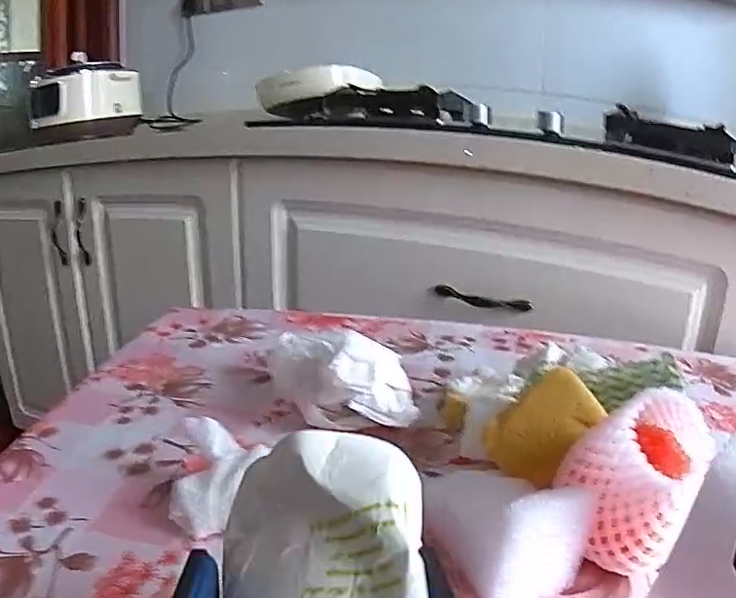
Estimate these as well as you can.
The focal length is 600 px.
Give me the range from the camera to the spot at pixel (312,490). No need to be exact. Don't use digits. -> One hundred six millimetres
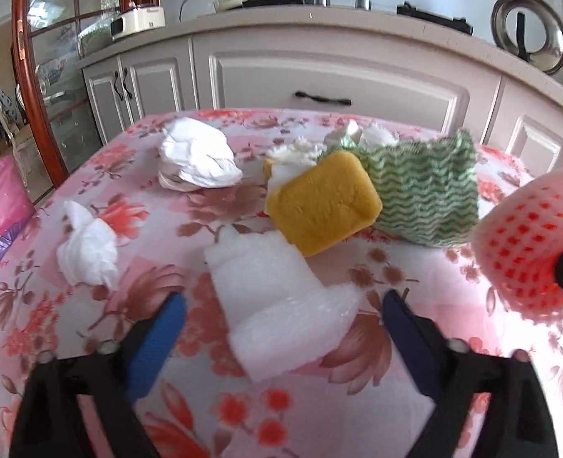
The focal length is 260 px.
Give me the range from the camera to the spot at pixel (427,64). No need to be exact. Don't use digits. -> Three hundred forty-seven millimetres
